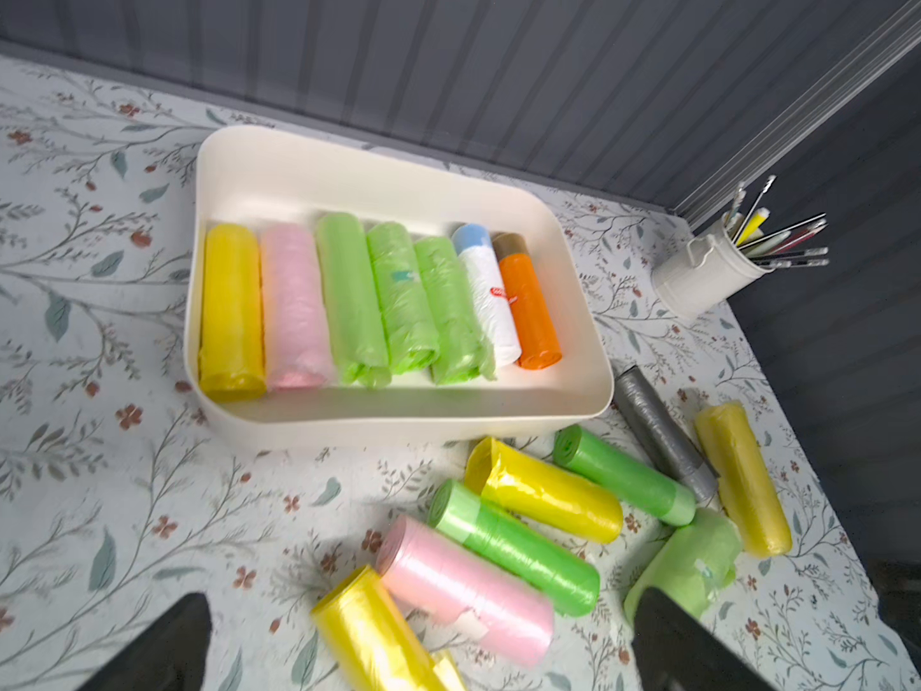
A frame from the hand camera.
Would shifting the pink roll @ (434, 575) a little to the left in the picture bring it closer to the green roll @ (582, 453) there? no
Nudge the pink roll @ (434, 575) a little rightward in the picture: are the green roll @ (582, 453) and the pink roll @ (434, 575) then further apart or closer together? closer together
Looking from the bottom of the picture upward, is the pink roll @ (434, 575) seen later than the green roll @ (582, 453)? no
